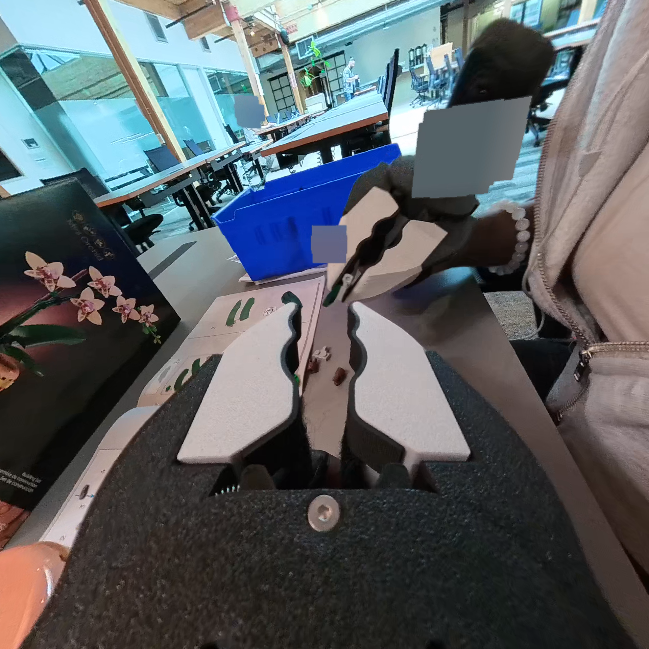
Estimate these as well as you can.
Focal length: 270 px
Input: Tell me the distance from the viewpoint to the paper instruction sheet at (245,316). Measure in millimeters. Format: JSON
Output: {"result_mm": 356}
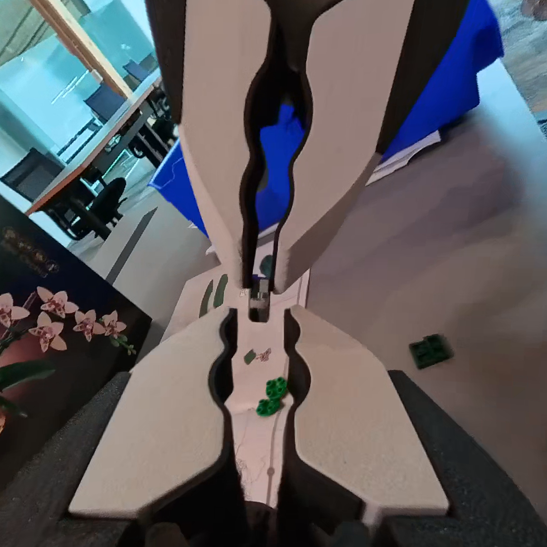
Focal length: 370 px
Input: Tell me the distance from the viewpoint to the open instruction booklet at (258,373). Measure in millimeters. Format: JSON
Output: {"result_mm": 258}
